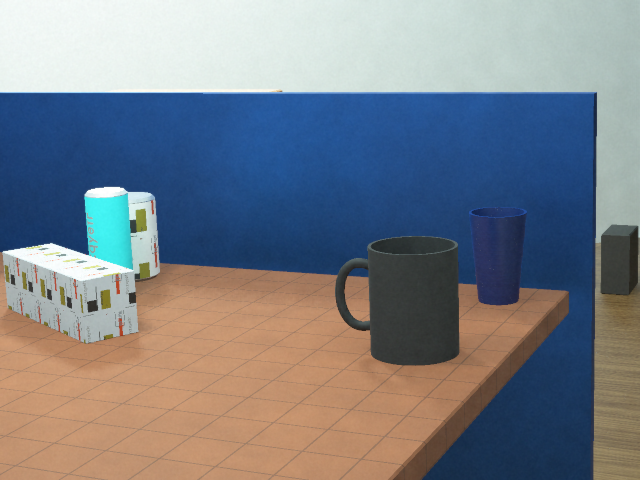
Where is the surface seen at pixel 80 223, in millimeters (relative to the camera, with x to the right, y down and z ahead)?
(-367, -25, 1844)

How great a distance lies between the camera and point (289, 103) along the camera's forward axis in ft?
5.44

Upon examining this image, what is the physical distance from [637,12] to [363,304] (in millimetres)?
4101

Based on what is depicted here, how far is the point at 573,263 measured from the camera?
1538mm

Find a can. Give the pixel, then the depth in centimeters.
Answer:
(109, 225), 147.7 centimeters

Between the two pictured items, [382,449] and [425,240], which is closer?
[382,449]

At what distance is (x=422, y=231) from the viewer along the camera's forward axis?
161.5 centimetres

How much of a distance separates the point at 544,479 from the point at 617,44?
3.86 m

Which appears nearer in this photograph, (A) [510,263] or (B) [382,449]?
(B) [382,449]

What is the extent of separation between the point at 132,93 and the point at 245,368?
2.233ft

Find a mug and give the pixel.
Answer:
(408,299)

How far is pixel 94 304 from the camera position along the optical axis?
1310mm

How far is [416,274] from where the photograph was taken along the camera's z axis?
117.4 cm

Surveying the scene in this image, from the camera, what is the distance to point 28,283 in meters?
1.41

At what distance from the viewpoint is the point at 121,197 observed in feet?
4.86

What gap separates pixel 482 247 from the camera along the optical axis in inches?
54.81

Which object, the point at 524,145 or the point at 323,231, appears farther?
the point at 323,231

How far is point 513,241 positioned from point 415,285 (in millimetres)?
249

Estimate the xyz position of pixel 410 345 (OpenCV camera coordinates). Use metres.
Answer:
(0.089, 0.104, 1.190)
